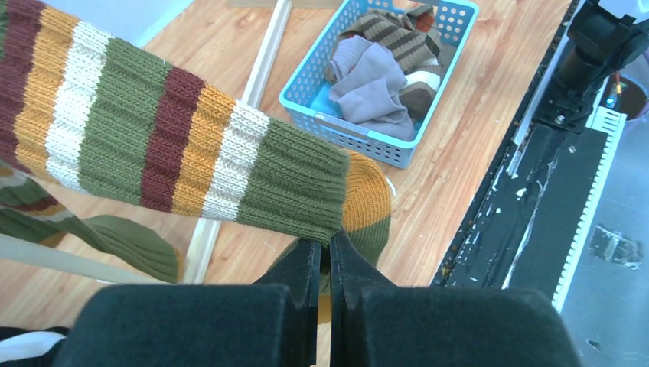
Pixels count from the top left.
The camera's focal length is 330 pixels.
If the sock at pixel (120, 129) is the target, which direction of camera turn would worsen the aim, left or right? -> Right.
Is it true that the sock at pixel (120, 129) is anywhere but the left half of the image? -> No.
